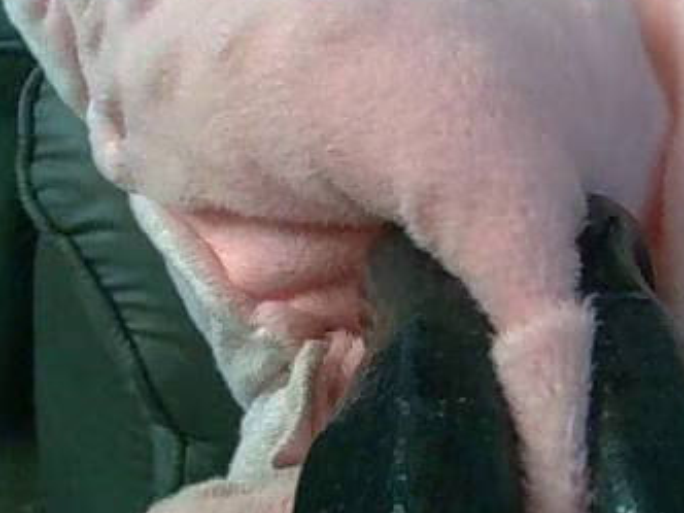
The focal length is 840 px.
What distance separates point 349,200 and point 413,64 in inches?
0.64

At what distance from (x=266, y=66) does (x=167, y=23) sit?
0.031 metres

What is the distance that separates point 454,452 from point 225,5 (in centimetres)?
6.7

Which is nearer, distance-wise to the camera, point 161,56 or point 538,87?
point 538,87

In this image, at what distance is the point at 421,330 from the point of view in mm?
67

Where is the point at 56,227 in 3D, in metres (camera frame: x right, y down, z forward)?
(-0.127, -0.013, 0.398)

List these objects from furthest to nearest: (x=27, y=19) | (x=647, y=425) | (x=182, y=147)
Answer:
(x=27, y=19)
(x=182, y=147)
(x=647, y=425)

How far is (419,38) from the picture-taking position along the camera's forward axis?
0.080 m

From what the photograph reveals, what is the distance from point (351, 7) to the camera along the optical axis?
8.5 cm

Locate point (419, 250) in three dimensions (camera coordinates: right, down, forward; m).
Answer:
(0.008, 0.000, 0.079)

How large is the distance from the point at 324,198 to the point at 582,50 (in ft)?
0.117

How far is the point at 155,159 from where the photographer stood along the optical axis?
118mm

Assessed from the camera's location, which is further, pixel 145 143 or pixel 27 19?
pixel 27 19

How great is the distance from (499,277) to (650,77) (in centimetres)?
5.6

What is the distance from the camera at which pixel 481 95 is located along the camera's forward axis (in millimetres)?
75

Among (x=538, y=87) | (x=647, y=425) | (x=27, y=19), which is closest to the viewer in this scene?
(x=647, y=425)

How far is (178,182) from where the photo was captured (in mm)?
115

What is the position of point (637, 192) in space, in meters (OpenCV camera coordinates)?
(0.037, -0.008, 0.100)

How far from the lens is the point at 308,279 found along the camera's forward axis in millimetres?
111

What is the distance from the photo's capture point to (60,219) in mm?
397

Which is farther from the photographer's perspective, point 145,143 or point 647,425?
point 145,143

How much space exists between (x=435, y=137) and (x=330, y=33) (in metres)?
0.018

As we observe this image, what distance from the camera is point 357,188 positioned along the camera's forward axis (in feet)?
0.270
